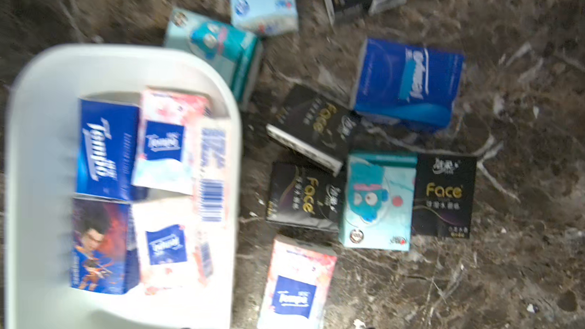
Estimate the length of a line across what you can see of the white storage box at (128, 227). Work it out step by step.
Physical size ≈ 17.0 cm
Opposite edges: (4, 226), (237, 229)
Size in pixels = √((237 - 4)² + (229 - 226)²) = 233 px
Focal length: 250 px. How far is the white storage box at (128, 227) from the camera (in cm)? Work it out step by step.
Depth = focal length · physical size / size in pixels = 250 · 17.0 / 233 = 18.2 cm
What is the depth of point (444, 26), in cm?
21.0
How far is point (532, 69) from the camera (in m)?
0.21
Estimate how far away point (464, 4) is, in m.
0.21
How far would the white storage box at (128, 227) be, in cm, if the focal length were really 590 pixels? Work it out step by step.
Depth = focal length · physical size / size in pixels = 590 · 17.0 / 233 = 43.0 cm
